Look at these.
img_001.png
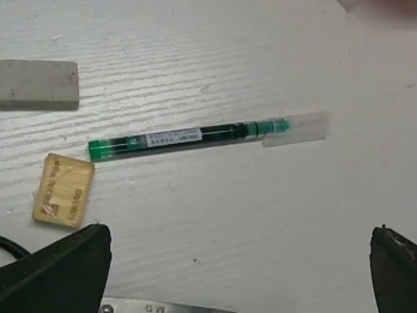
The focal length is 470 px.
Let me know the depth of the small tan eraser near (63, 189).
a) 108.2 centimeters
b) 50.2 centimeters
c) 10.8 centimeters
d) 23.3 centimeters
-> d
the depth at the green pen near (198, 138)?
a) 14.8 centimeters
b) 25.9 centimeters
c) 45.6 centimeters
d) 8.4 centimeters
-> b
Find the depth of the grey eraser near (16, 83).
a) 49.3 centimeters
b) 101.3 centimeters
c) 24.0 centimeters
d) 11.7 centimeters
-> c
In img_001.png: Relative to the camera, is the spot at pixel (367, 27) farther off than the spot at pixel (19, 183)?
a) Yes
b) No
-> a
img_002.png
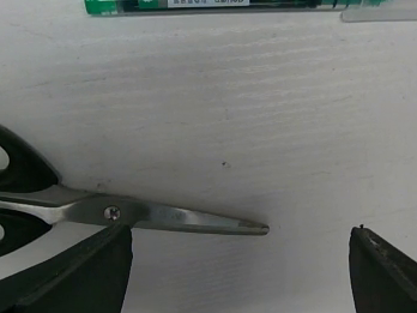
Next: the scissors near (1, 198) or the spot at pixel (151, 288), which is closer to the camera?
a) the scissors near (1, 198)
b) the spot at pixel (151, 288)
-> a
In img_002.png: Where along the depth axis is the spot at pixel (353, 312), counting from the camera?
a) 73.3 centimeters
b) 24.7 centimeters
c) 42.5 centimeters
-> b
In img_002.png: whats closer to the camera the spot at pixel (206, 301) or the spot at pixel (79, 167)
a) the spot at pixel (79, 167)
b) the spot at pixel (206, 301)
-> a
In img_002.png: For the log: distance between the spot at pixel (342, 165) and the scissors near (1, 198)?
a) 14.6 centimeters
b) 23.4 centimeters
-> a
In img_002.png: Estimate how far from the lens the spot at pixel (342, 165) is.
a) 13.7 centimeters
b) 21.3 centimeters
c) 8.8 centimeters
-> b
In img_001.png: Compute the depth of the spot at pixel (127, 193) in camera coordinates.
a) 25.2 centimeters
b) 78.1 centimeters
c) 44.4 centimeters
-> a
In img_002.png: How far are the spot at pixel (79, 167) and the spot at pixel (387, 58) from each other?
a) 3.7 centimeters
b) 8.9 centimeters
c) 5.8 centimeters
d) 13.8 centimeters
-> d
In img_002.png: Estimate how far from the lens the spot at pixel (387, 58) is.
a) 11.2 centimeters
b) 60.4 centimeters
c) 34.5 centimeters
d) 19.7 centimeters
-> d
